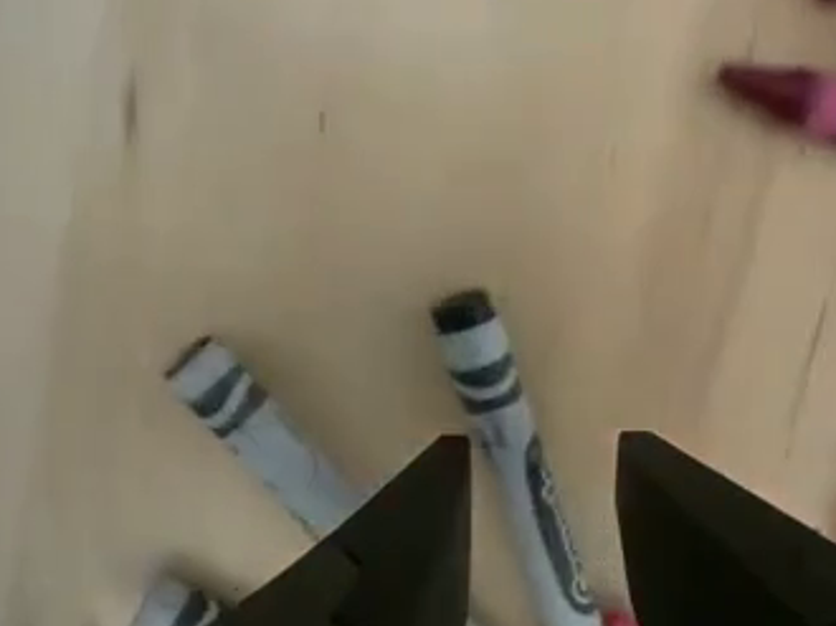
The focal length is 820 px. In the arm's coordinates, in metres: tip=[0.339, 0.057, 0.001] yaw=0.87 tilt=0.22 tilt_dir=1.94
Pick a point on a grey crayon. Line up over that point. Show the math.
Grey crayon: pixel (472, 340)
Going straight down, the gripper lands at: (544, 442)
Error right in the picture ≈ -0.010 m
Error up in the picture ≈ 0.015 m
Picture right, in the arm's axes = (cos(yaw), sin(yaw)) = (cos(0.87), sin(0.87)) = (0.645, 0.764)
Picture up, in the arm's axes = (-sin(yaw), cos(yaw)) = (-0.764, 0.645)
Move = error right × picture right + error up × picture up = -0.010 × (0.645, 0.764) + 0.015 × (-0.764, 0.645) = (-0.018, 0.002) m
New position = tip + move = (0.339, 0.057) + (-0.018, 0.002) = (0.321, 0.059) m
Distance to move = √((-0.018)² + 0.002²) = 0.018 m
Lined up before moving (within 0.02 m)? 0.018 < 0.02, so yes
